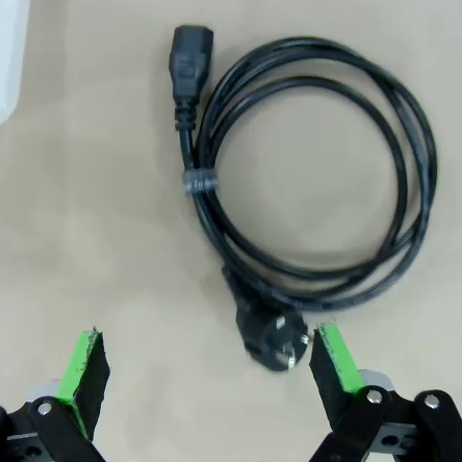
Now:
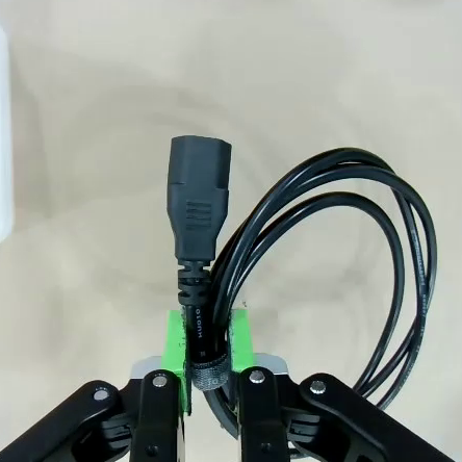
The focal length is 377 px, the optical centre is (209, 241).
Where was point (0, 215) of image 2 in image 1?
[1, 93]
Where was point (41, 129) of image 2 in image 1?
[60, 2]
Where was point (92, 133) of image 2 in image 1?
[119, 4]
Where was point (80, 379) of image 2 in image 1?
[78, 303]
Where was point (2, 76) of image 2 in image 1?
out of view
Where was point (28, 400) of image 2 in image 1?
[14, 329]
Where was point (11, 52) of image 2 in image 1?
out of view
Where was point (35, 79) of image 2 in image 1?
out of view
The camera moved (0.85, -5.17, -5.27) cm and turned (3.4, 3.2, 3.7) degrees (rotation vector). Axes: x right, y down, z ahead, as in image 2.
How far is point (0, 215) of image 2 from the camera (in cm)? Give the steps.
In image 1: (1, 93)
Lens distortion: too large to triangulate
Depth by eye ≈ 24.3 cm
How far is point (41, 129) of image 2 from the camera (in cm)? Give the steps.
In image 1: (60, 2)
Lens distortion: too large to triangulate
Depth by eye ≈ 24.7 cm
